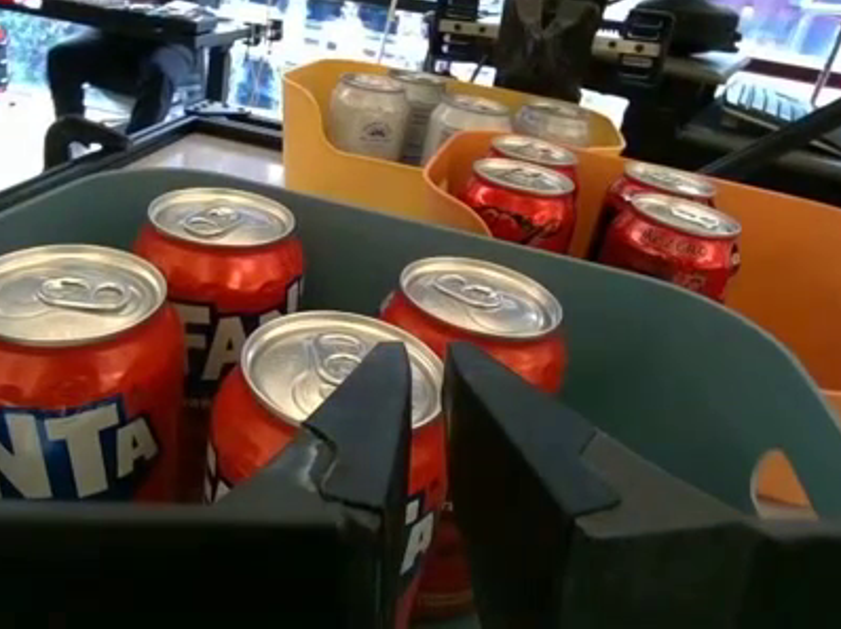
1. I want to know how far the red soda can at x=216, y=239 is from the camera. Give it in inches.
9.4
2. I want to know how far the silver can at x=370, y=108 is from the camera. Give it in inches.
21.4
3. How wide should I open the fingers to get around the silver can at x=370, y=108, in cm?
6.4
